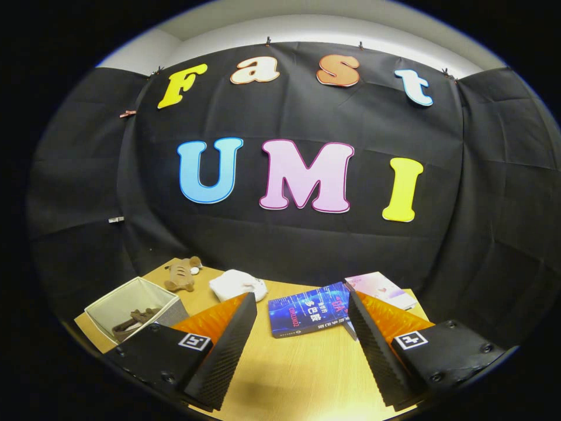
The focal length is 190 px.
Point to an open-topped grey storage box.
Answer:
(103,307)

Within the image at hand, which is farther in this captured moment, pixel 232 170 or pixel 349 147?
pixel 232 170

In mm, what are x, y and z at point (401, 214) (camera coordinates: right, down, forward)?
(514, 14, 703)

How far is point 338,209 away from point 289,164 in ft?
0.934

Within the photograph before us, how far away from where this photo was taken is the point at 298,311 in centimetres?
49.1

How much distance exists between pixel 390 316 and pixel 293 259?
0.747 metres

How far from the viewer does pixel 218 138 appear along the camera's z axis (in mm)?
769

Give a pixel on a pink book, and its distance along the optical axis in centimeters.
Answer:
[381,288], 52.3 centimeters

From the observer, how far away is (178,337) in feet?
0.216

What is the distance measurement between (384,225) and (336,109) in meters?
0.601

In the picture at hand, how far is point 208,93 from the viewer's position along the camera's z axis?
735 millimetres

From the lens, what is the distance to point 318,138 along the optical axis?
2.300 ft

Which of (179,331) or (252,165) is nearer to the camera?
(179,331)

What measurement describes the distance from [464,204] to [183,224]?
1388 mm

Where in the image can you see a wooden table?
(301, 374)

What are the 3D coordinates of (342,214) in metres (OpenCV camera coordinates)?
(0.247, 0.017, 0.743)

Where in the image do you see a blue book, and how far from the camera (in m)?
[307, 309], 0.492 m

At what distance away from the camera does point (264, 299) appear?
24.79 inches

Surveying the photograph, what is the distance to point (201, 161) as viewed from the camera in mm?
803

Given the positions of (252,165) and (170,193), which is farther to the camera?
(170,193)

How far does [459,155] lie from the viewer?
0.578 meters
